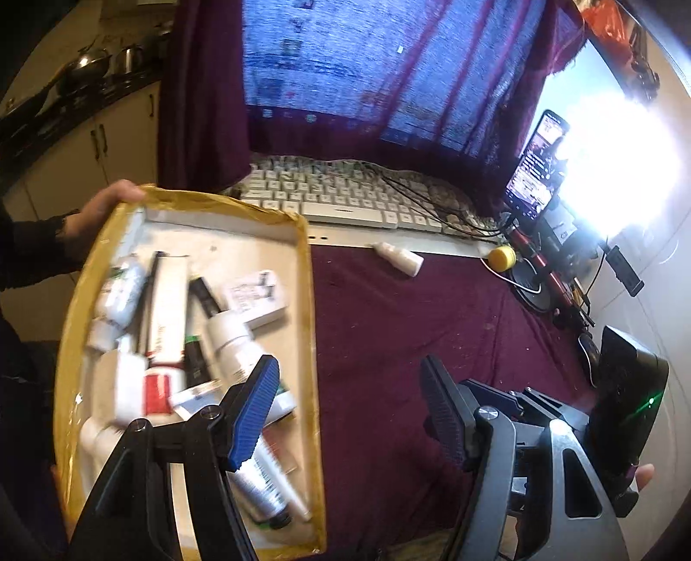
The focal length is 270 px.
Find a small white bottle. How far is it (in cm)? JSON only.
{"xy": [400, 259], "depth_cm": 31.0}
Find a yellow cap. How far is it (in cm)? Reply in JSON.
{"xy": [501, 258], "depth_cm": 37.0}
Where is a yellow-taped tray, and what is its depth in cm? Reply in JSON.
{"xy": [308, 276], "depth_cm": 23.5}
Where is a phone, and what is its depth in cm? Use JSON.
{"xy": [536, 173], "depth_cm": 27.5}
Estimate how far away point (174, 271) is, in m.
0.202
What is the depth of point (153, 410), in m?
0.131
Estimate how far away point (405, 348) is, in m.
0.260
